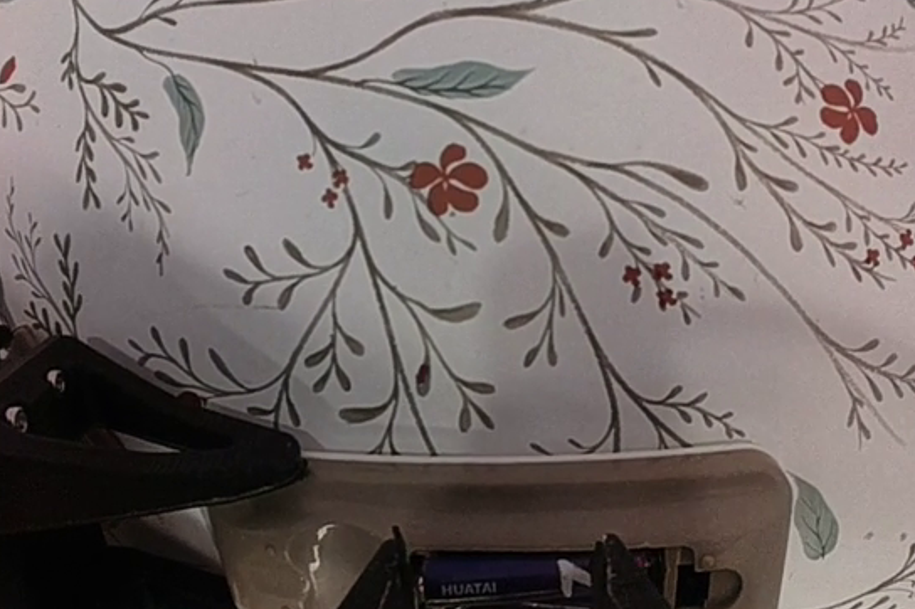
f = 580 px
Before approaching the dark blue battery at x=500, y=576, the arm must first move 0.0 centimeters right and 1.0 centimeters down.
